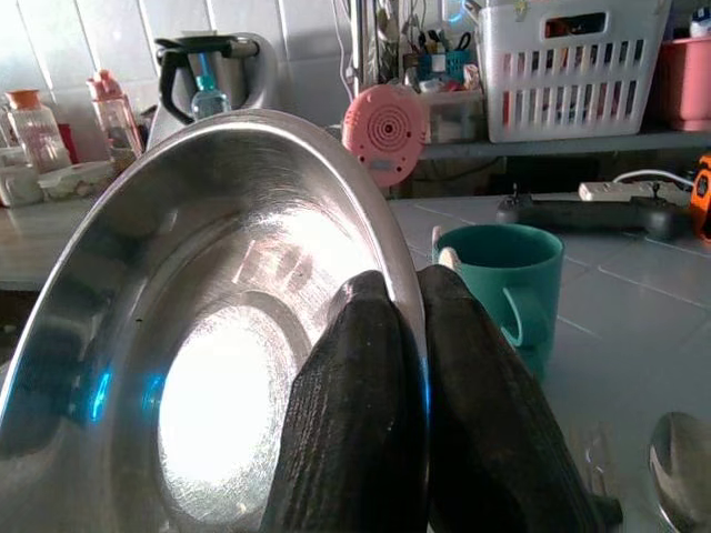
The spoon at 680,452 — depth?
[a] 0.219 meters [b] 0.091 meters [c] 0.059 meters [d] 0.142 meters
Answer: [a]
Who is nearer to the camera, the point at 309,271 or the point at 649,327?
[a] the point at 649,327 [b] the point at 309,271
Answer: [b]
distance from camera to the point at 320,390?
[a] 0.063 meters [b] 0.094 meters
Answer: [a]
